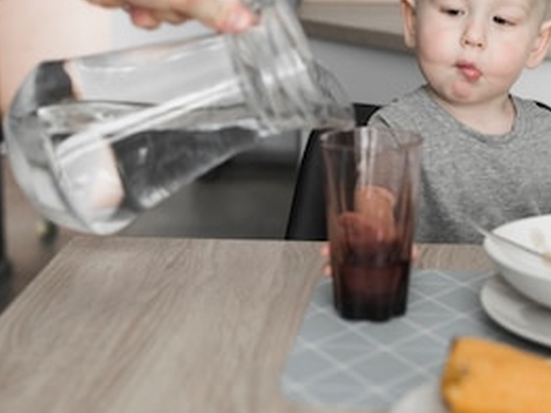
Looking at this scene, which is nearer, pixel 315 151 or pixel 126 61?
pixel 126 61

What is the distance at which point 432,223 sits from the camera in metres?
1.71

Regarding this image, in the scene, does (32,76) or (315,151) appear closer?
(32,76)

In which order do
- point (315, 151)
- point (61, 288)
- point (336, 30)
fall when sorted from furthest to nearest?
point (336, 30) > point (315, 151) > point (61, 288)

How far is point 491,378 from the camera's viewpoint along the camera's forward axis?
76 cm

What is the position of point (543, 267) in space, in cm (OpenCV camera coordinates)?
(23, 5, 113)

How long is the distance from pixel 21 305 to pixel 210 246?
0.77 ft

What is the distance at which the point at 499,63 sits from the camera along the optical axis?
1.68m

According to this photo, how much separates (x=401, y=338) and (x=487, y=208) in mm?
693

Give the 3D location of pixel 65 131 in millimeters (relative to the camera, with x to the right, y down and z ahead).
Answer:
(-159, -57, 1018)

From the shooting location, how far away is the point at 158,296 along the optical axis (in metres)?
1.16

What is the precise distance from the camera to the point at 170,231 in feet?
13.1

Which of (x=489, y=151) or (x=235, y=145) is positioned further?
(x=489, y=151)

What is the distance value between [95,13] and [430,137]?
3.21m

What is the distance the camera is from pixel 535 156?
174cm

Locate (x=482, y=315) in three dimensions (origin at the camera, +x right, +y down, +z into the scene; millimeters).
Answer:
(171, 90, 1097)

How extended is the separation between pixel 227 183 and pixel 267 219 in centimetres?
44

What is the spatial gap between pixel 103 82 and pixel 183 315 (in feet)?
0.69

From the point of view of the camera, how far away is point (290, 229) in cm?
159

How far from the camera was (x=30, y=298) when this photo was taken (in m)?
1.15

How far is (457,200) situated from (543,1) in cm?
28

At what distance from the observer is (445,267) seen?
4.07 ft

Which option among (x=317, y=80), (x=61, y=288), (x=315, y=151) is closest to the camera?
(x=317, y=80)
